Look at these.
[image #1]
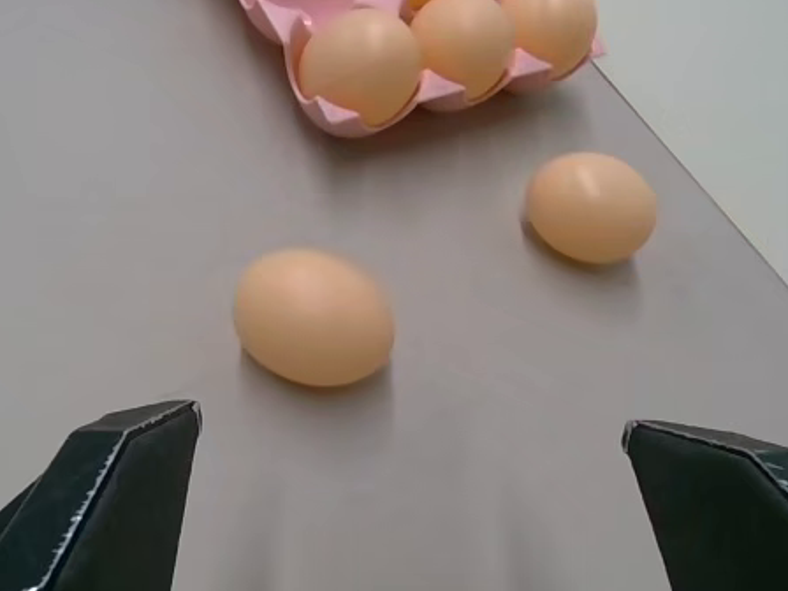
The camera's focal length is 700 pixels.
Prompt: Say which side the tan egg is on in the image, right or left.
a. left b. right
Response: b

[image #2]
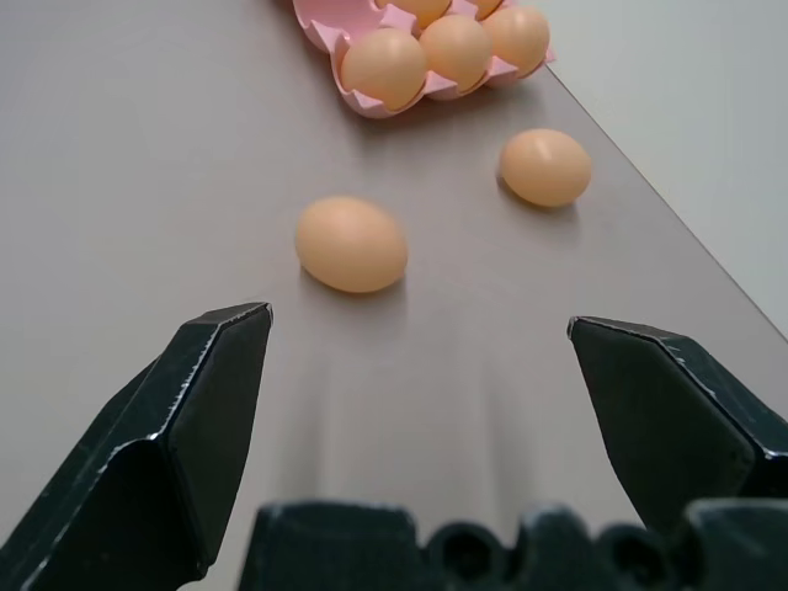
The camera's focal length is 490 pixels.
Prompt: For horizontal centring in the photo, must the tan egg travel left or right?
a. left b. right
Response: a

